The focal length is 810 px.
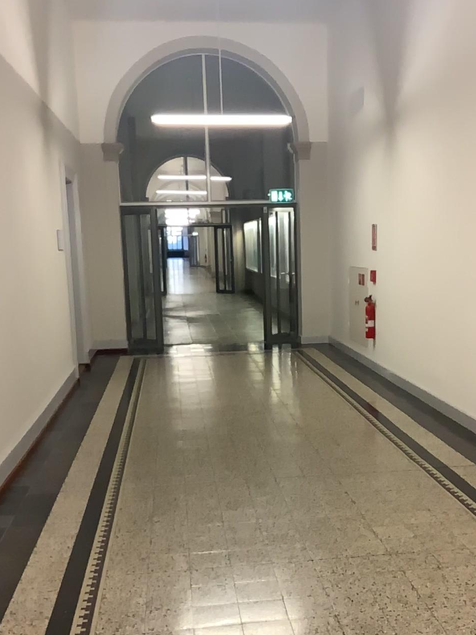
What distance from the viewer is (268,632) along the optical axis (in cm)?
317

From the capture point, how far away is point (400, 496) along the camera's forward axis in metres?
4.77

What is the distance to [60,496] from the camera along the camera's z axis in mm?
4934

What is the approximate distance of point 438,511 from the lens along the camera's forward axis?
4481 mm

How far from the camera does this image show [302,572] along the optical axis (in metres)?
3.75

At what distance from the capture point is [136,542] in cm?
420

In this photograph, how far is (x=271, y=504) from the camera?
4.74 m

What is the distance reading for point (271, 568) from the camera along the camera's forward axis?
3810 millimetres

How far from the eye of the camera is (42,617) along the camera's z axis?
3.38m
